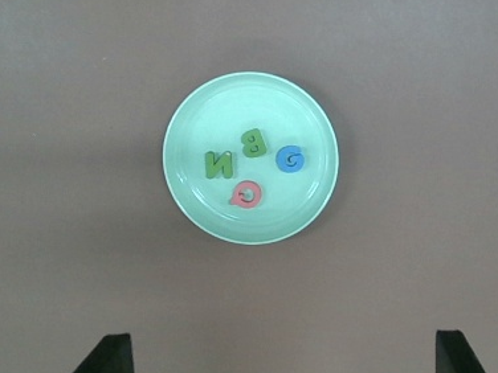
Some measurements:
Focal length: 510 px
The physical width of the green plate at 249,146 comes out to 197 mm.
